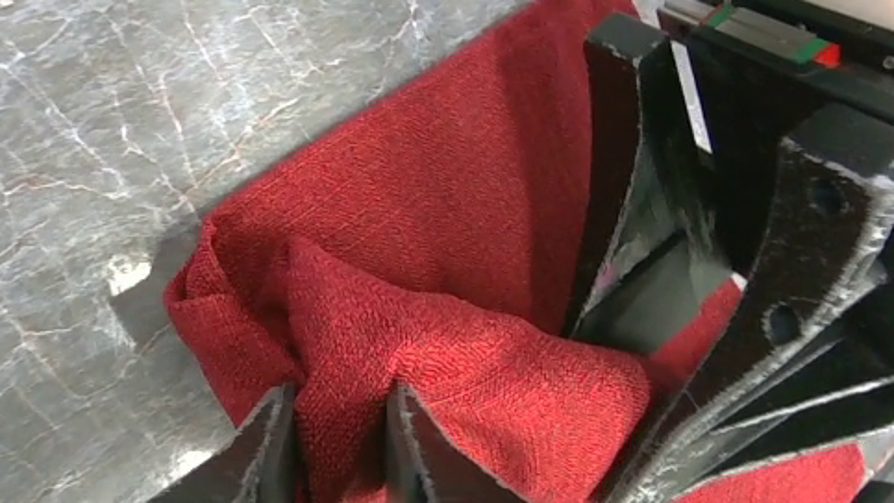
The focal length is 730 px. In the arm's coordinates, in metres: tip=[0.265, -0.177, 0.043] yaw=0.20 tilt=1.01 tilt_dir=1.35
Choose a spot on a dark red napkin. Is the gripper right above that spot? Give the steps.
Dark red napkin: pixel (406, 250)
Where the gripper would land: (341, 403)
Gap right in the image ≈ 0.042 m
Gap up in the image ≈ 0.035 m
Image right, in the arm's axes = (cos(yaw), sin(yaw)) = (cos(0.20), sin(0.20)) = (0.980, 0.199)
Image up, in the arm's axes = (-sin(yaw), cos(yaw)) = (-0.199, 0.980)
Move = gap right × image right + gap up × image up = 0.042 × (0.980, 0.199) + 0.035 × (-0.199, 0.980) = (0.034, 0.043) m
New position = tip + move = (0.265, -0.177) + (0.034, 0.043) = (0.299, -0.134) m
Length of the move = √(0.034² + 0.043²) = 0.055 m
Lined up (within 0.02 m)? 0.055 ≥ 0.02, so no
